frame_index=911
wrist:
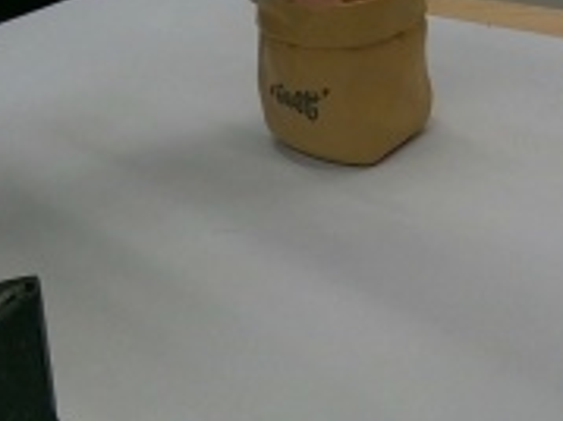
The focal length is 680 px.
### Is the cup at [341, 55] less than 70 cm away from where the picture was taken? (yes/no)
Yes.

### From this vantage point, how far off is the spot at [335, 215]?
29.2 cm.

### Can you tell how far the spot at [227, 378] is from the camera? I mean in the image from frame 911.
22.2 cm.

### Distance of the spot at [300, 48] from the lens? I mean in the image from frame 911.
29.8 cm.

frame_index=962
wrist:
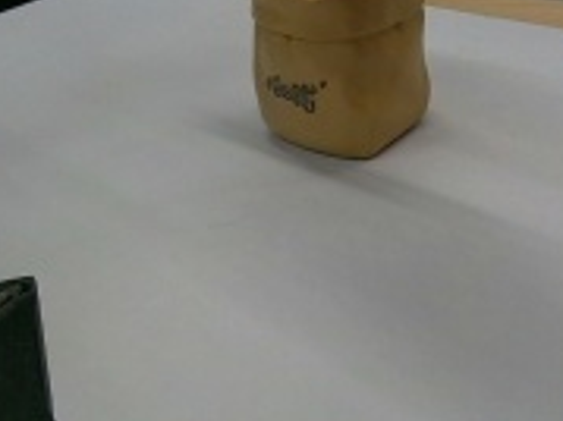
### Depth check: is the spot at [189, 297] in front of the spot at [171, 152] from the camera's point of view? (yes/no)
Yes.

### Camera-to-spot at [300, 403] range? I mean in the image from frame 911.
20.8 cm.

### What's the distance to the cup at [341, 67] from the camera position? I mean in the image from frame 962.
29.3 cm.

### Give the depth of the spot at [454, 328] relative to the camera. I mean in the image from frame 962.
22.0 cm.

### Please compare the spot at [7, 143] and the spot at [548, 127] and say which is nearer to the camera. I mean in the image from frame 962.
The spot at [548, 127].

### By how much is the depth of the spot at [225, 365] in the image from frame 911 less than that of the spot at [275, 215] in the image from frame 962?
6.6 cm.

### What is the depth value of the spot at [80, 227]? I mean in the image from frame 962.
31.0 cm.

